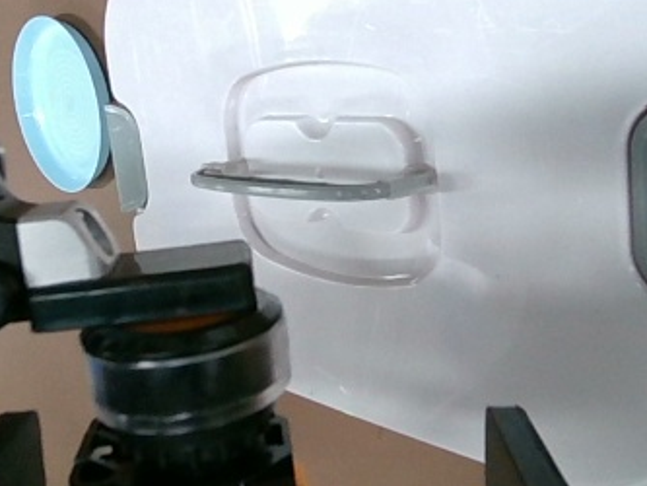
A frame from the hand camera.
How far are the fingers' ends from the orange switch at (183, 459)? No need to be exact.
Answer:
About 5 cm from the orange switch at (183, 459).
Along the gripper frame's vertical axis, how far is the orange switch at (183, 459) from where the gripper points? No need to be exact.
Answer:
It's 3 cm down.
